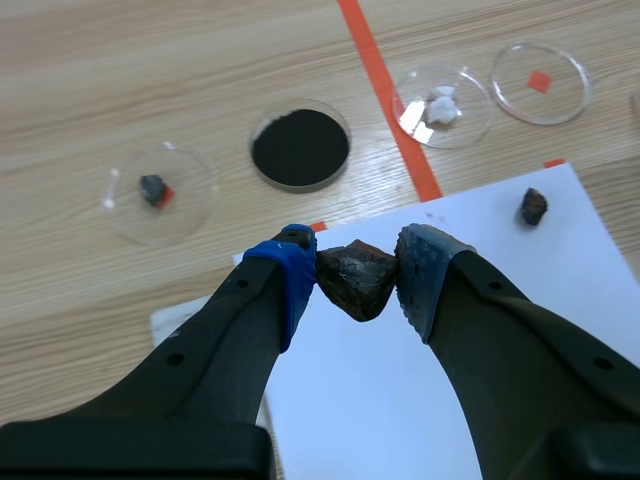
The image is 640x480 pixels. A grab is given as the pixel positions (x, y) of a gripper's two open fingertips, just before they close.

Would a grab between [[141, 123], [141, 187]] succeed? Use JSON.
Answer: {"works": false, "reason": "finger_hits_object"}

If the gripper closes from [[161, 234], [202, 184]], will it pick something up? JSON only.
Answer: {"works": false, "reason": "misses"}

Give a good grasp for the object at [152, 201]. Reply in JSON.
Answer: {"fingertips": [[134, 198], [181, 192]]}

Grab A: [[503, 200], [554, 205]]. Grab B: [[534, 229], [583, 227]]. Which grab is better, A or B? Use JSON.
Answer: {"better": "A", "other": "slips"}

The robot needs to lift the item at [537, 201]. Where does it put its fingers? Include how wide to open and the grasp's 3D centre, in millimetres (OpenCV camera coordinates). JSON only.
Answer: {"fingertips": [[504, 208], [553, 208]], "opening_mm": 40, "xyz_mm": [169, -32, 321]}

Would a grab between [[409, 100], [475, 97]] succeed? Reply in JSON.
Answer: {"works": true}

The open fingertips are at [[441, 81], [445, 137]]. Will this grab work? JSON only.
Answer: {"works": true}

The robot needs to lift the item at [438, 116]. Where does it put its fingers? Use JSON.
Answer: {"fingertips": [[414, 107], [466, 110]]}

